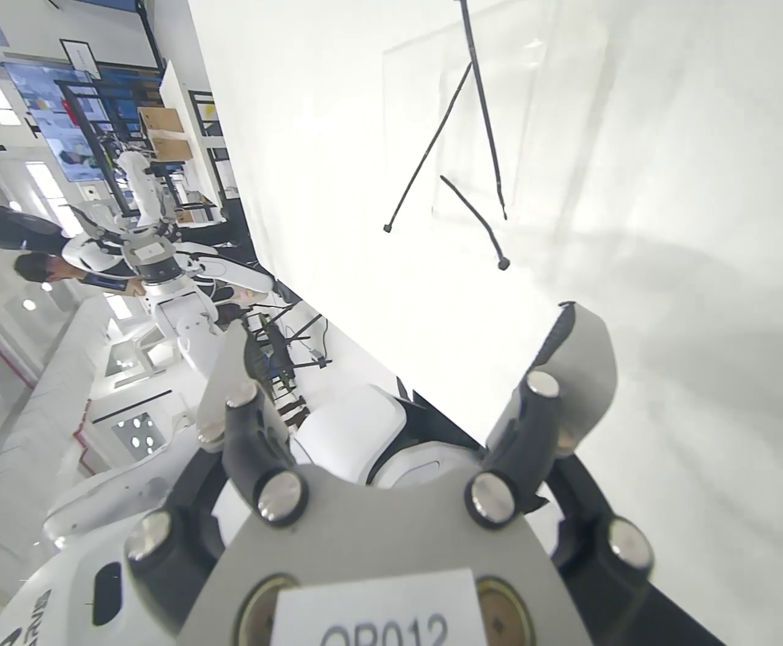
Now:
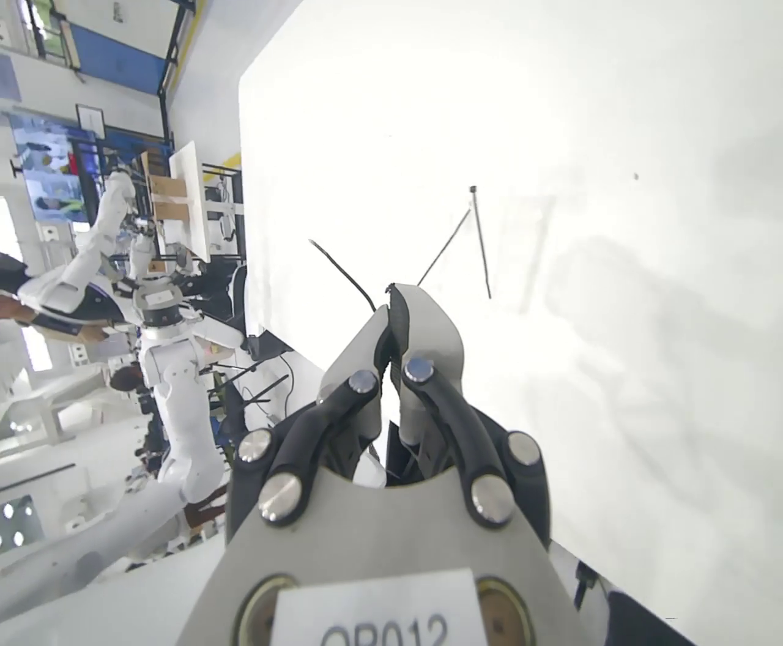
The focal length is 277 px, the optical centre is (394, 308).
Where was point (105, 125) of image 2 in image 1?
[96, 61]
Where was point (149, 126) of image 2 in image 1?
[140, 55]
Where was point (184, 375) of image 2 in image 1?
[197, 328]
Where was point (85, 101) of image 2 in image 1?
[67, 33]
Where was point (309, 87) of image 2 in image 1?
out of view
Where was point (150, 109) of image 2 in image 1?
[134, 33]
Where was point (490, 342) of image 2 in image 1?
[507, 285]
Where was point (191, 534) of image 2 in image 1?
hidden
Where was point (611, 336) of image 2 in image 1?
[727, 273]
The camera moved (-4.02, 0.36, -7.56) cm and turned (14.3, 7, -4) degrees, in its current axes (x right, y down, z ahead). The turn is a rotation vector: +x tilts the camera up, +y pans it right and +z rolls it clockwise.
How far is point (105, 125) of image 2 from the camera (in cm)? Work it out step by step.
In image 1: (96, 61)
Lens distortion: too large to triangulate
Estimated depth ≈ 374.4 cm
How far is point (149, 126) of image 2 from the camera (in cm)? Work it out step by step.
In image 1: (140, 55)
Lens distortion: too large to triangulate
Estimated depth ≈ 404.6 cm
